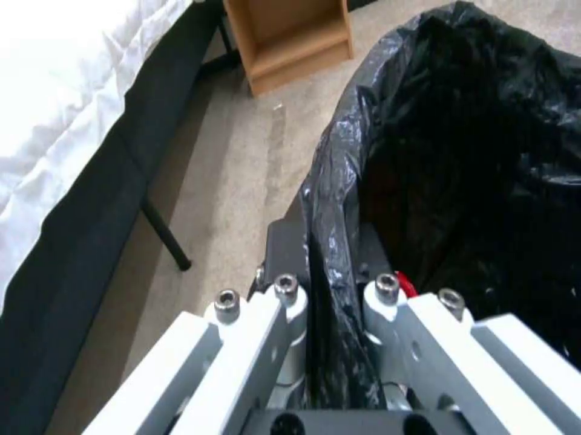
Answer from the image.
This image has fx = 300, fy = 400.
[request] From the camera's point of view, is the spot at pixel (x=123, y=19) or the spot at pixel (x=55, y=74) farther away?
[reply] The spot at pixel (x=123, y=19)
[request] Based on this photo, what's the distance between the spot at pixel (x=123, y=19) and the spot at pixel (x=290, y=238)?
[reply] 0.57 metres
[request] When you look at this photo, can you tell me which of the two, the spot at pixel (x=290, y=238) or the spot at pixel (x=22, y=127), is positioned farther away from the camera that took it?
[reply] The spot at pixel (x=22, y=127)
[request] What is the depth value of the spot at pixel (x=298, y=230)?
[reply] 0.11 metres
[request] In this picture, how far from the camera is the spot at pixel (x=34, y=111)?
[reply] 0.33 metres
